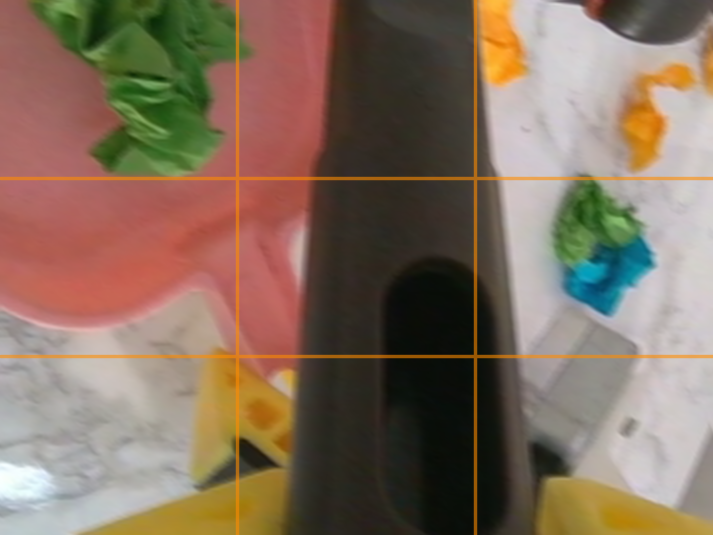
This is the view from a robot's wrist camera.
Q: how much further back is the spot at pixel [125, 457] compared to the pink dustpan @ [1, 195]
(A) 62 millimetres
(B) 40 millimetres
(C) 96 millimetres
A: A
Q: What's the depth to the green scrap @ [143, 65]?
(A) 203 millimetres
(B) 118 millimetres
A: A
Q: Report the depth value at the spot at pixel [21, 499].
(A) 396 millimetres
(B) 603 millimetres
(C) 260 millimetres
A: C
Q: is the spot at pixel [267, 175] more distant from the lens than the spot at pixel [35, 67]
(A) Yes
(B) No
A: A
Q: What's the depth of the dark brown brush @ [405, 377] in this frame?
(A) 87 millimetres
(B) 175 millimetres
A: A
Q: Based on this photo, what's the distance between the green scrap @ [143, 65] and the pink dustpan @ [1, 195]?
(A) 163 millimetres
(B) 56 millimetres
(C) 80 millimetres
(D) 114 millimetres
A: B
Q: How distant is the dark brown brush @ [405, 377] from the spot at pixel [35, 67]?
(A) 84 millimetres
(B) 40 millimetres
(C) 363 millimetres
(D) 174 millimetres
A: D
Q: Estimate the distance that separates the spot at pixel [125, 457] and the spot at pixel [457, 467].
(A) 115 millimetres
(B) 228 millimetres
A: B
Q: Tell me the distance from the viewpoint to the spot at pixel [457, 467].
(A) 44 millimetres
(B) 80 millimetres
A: B
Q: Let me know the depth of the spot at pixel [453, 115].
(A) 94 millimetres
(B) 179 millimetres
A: A
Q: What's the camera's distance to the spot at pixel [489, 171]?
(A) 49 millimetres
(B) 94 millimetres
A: B
